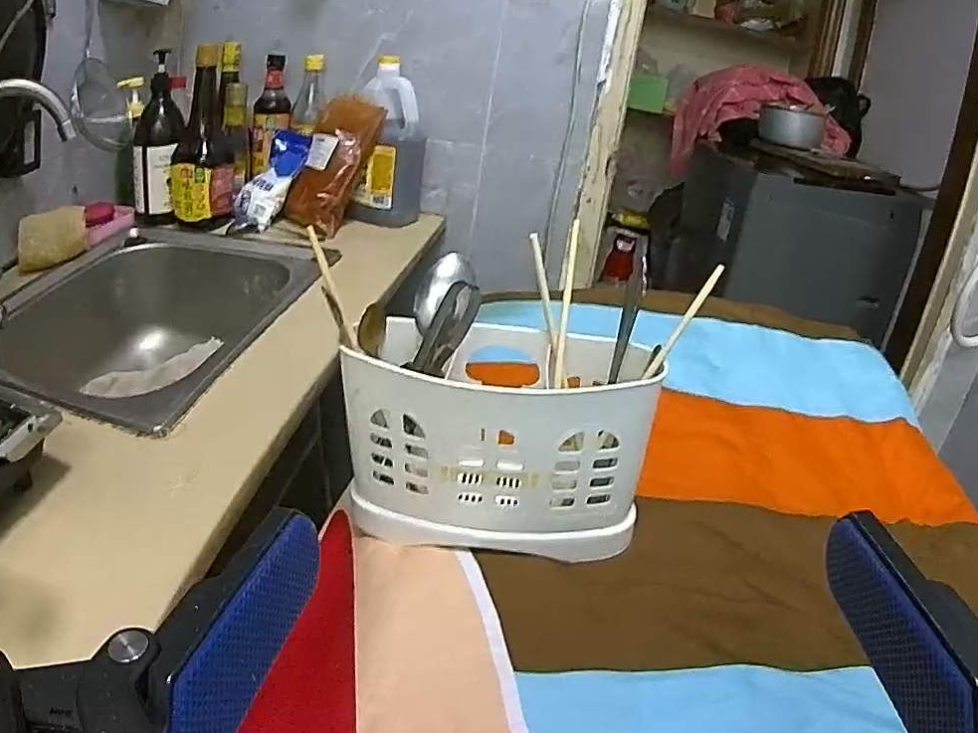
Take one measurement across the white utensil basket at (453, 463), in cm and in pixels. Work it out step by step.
True size ≈ 17.4 cm
Edge pixels: (349, 422), (643, 454)
Apparent size = sqrt((643 - 349)^2 + (454 - 422)^2) = 296 px
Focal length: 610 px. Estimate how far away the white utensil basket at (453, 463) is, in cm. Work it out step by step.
Depth = focal length * true size / apparent size = 610 * 17.4 / 296 = 35.9 cm
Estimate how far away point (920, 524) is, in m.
0.447
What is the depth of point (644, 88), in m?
1.946
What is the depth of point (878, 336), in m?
1.486
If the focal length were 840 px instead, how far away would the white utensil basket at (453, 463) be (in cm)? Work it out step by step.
Depth = focal length * true size / apparent size = 840 * 17.4 / 296 = 49.4 cm
